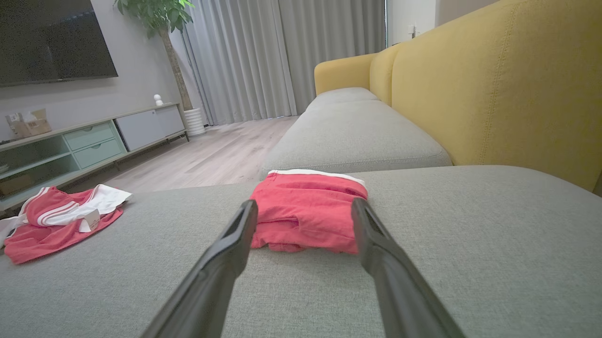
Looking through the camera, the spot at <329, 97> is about 2.01 m away.
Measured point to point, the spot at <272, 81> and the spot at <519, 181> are 3.72 m apart.
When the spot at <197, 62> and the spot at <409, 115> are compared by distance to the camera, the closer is the spot at <409, 115>.
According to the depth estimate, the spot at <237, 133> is 3.06 m from the camera.
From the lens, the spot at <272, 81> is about 3.59 m away.
